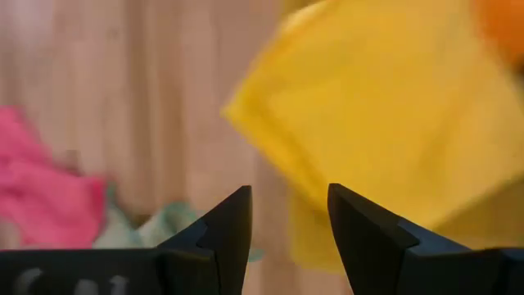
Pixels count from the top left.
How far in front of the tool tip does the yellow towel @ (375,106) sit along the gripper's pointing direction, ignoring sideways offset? About 0.099 meters, forward only.
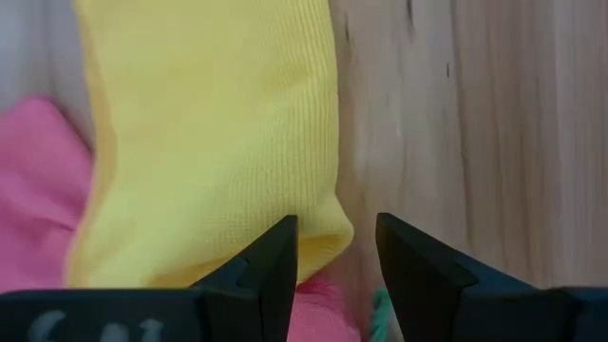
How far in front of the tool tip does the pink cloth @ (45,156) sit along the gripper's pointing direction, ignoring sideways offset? About 0.076 meters, forward only.
